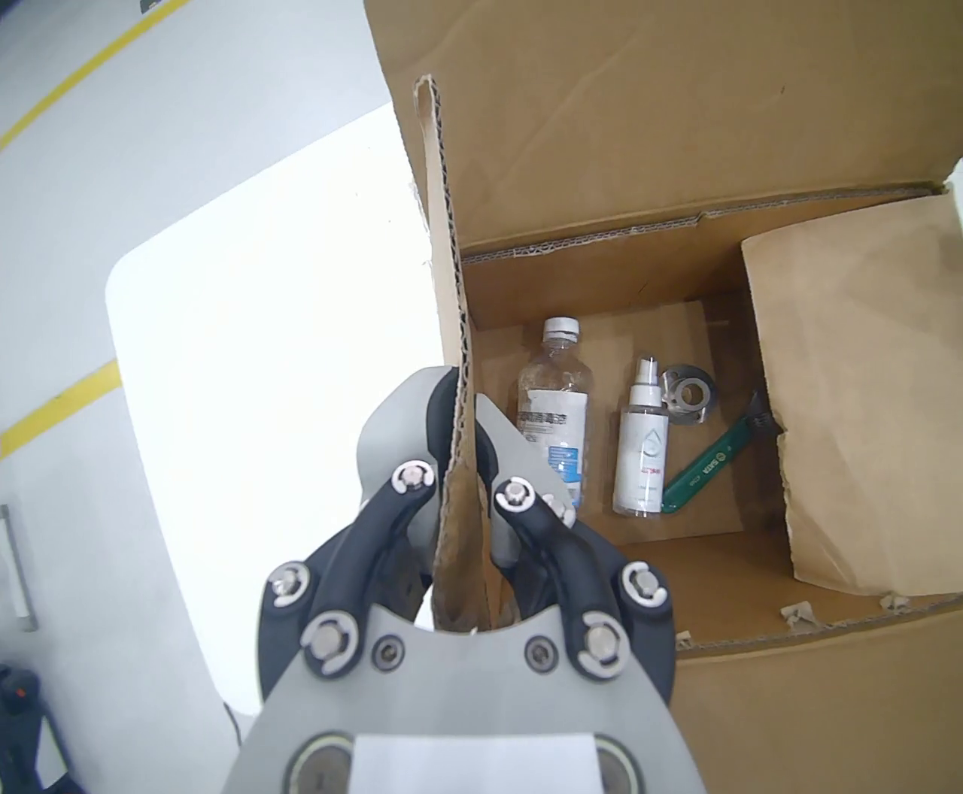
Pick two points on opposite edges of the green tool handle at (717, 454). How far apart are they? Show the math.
True size ≈ 10.2 cm
Edge pixels: (662, 507), (748, 425)
Apparent size = sqrt((748 - 662)^2 + (507 - 425)^2) = 119 px
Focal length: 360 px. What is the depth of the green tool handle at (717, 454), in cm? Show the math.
Depth = focal length * true size / apparent size = 360 * 10.2 / 119 = 30.9 cm
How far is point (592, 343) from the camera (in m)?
0.34
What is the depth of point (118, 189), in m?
0.52
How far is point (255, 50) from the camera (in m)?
0.49
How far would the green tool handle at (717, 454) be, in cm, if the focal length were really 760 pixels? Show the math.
Depth = focal length * true size / apparent size = 760 * 10.2 / 119 = 65.1 cm
